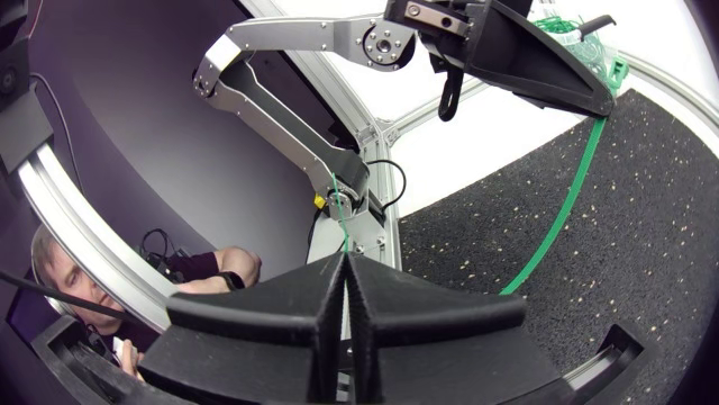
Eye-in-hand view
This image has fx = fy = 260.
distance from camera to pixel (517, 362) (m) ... 0.029
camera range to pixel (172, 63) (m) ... 1.322
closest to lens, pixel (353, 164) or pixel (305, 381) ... pixel (305, 381)
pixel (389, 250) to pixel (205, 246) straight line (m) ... 1.153
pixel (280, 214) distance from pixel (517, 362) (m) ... 1.746
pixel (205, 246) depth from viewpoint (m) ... 1.169
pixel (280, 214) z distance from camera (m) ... 1.697
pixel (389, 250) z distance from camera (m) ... 0.385
